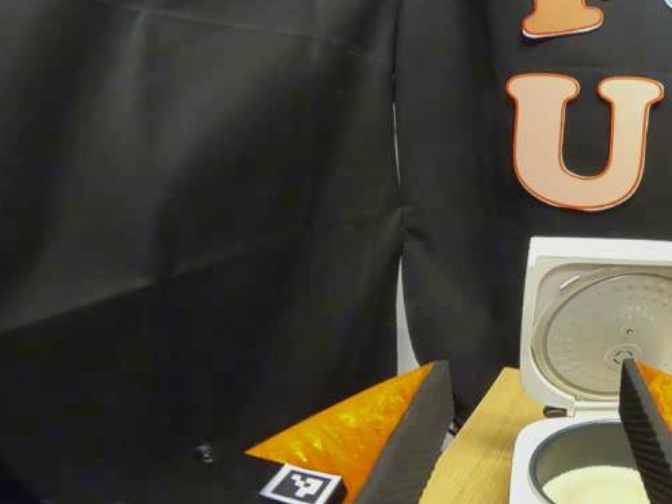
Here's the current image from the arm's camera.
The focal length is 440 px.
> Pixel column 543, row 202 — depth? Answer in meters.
roughly 0.817 meters
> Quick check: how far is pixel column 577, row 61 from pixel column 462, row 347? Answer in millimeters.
roughly 819 millimeters
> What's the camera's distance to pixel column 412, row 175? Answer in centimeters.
roughly 101.7 centimeters
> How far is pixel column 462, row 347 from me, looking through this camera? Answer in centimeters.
roughly 104.6 centimeters
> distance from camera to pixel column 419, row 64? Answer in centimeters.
roughly 94.4 centimeters
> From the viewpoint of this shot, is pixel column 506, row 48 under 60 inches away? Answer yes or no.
yes
